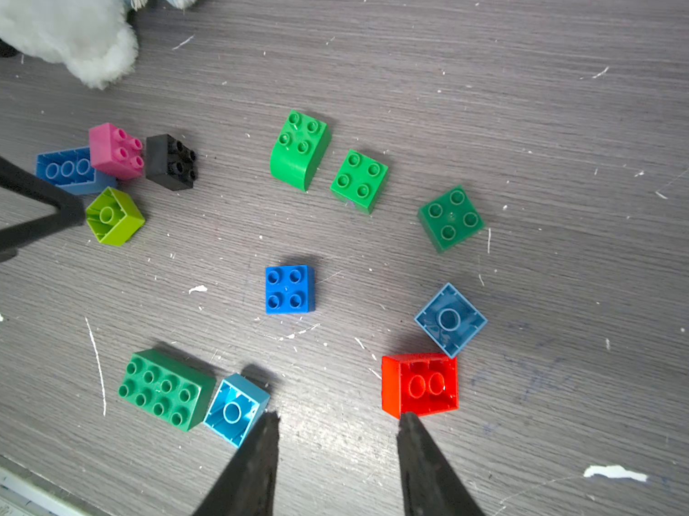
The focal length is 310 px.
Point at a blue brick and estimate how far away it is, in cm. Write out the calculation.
Pixel: (449, 319)
Opposite edges: (432, 339), (468, 301)
Size in pixels = √((468 - 432)² + (339 - 301)²) = 52 px
Real size ≈ 3.2 cm
Distance = focal length × real size / size in pixels = 310 × 3.2 / 52 = 19.1 cm
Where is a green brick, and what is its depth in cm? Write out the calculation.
Pixel: (164, 385)
Opposite edges: (126, 369), (207, 408)
Size in pixels = √((207 - 126)² + (408 - 369)²) = 90 px
Real size ≈ 6.7 cm
Distance = focal length × real size / size in pixels = 310 × 6.7 / 90 = 23.1 cm
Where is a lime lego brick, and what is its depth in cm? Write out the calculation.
Pixel: (303, 139)
Opposite edges: (277, 140), (320, 160)
Size in pixels = √((320 - 277)² + (160 - 140)²) = 47 px
Real size ≈ 3.5 cm
Distance = focal length × real size / size in pixels = 310 × 3.5 / 47 = 23.1 cm
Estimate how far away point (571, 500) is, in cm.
18.6
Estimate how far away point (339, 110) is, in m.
0.25
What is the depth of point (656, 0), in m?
0.21
